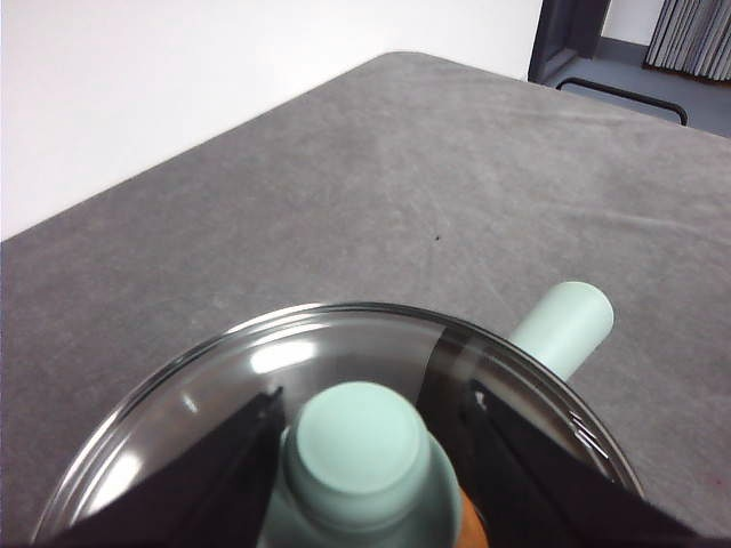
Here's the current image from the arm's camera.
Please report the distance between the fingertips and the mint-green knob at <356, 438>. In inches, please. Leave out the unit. 0.6
